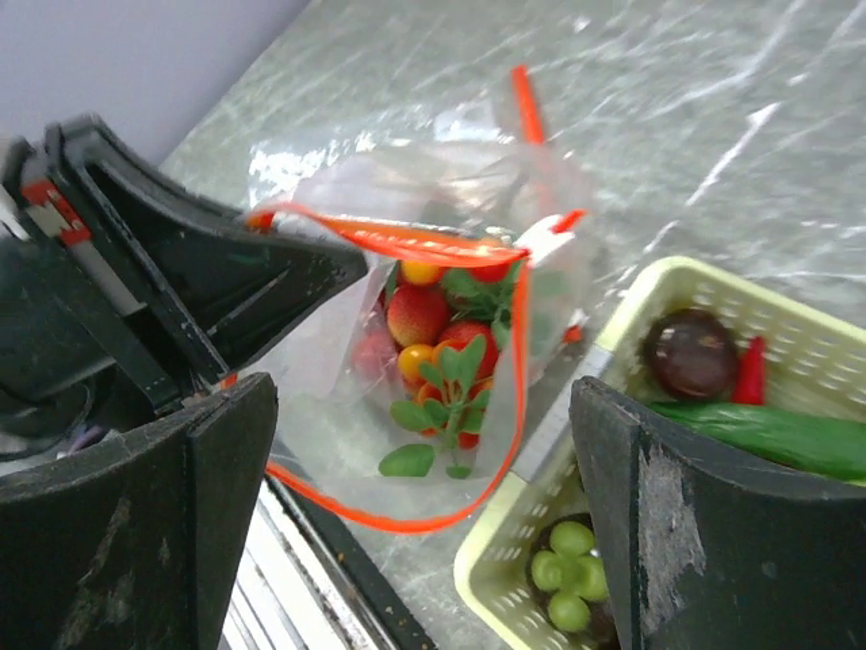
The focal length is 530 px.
fingertips to the food @ (690, 351), forward component along the gripper's axis only? (in cm) Format: JSON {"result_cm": 8.7}
Can you see if the food @ (690, 351) is left of the fingertips? Format: JSON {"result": false}
Tell me how far the end effector's fingertips are from the green cucumber. (in cm) Format: JSON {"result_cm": 22.5}
